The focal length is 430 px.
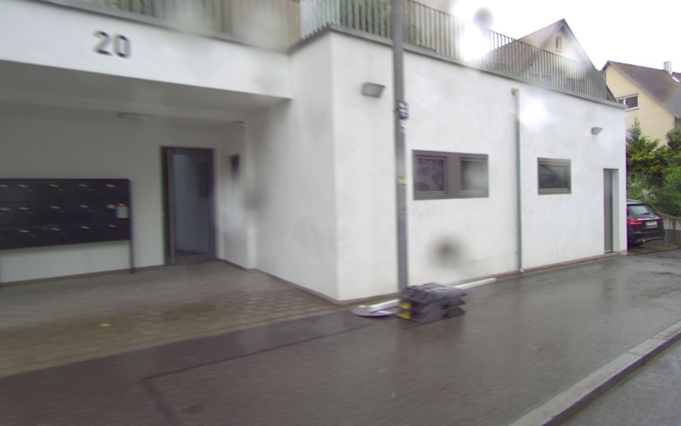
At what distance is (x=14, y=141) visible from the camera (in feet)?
21.7

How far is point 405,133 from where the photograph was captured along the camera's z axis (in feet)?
20.4

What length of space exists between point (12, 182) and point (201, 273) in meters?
2.96

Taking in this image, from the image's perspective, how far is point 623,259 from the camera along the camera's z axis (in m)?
10.8

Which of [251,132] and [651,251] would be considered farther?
[651,251]

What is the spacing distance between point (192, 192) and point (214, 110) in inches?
148

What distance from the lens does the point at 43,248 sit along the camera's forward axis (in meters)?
6.84

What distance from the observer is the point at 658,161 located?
61.2ft

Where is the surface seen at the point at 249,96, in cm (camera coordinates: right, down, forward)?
(-131, -162, 622)

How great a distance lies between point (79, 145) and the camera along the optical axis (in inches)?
278

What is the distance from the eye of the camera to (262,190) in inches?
284

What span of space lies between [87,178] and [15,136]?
42.4 inches

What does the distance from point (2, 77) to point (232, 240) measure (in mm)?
4101

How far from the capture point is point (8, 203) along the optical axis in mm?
6398

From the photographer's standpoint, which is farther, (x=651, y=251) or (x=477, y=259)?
(x=651, y=251)

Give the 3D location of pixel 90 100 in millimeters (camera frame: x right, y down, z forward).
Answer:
(-3486, -1510, 6098)

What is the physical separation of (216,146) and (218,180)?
2.06ft

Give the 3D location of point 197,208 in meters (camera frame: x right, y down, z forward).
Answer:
(-3.24, -0.11, 9.86)

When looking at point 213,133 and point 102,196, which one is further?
point 213,133

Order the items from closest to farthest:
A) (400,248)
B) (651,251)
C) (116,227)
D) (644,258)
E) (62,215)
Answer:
1. (400,248)
2. (62,215)
3. (116,227)
4. (644,258)
5. (651,251)

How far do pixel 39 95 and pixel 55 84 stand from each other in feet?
2.14

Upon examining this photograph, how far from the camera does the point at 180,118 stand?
7.01 meters

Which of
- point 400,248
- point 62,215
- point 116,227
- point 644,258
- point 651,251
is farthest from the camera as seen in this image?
point 651,251
